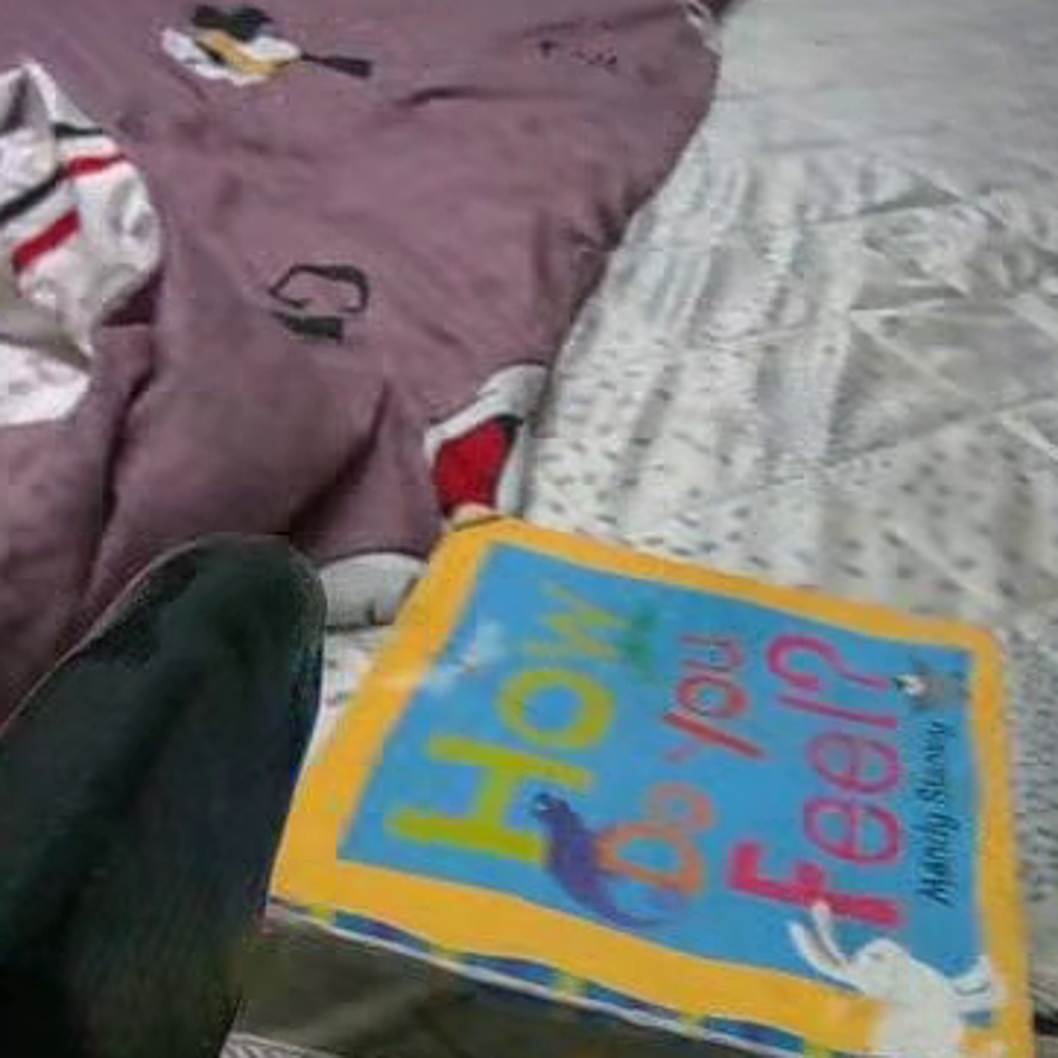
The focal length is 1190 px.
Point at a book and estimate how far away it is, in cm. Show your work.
Position in the image: (679, 808)
Edge pixels: (340, 723), (1018, 877)
Size in the image = √((1018 - 340)² + (877 - 723)²) = 695 px
Physical size ≈ 18.7 cm
Depth = focal length · physical size / size in the image = 1190 · 18.7 / 695 = 32.0 cm
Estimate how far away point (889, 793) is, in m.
0.333
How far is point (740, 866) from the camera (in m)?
0.306
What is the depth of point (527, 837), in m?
0.305
